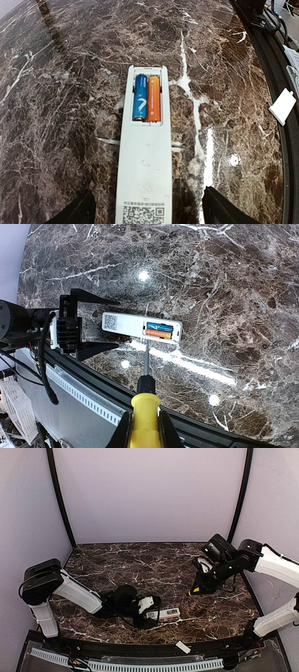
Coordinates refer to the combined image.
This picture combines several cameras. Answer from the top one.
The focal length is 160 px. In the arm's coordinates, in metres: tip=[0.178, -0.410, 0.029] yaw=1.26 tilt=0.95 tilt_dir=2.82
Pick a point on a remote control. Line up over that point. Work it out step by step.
Remote control: at (142, 163)
Where the gripper would land: (149, 197)
Error right in the picture ≈ -0.004 m
Error up in the picture ≈ 0.023 m
Picture right, in the arm's axes = (cos(yaw), sin(yaw)) = (cos(1.26), sin(1.26)) = (0.306, 0.952)
Picture up, in the arm's axes = (-sin(yaw), cos(yaw)) = (-0.952, 0.306)
Move = error right × picture right + error up × picture up = -0.004 × (0.306, 0.952) + 0.023 × (-0.952, 0.306) = (-0.023, 0.003) m
Goal = tip + move = (0.178, -0.410) + (-0.023, 0.003) = (0.155, -0.407) m
Distance to move = √((-0.023)² + 0.003²) = 0.023 m
Lined up to begin with (within 0.02 m)? 0.023 ≥ 0.02, so no
